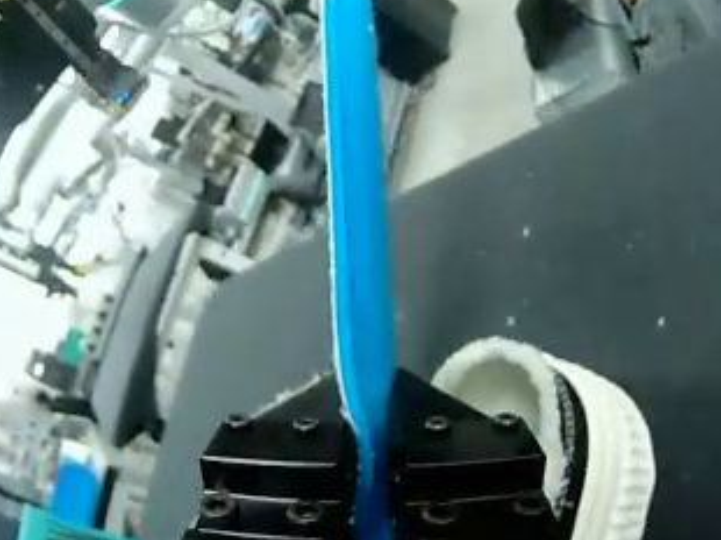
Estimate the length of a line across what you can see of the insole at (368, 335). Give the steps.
Physical size: about 1.1 cm
Endpoints: (332, 337), (393, 334)
Size in the image = sqrt((393 - 332)^2 + (337 - 334)^2) = 61 px
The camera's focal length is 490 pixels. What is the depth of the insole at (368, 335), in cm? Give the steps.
Depth = focal length * physical size / size in the image = 490 * 1.1 / 61 = 8.8 cm
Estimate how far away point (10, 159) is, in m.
1.133
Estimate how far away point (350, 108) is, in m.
0.096
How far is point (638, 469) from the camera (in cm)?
10.8
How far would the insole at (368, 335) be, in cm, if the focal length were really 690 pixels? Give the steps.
Depth = focal length * physical size / size in the image = 690 * 1.1 / 61 = 12.4 cm
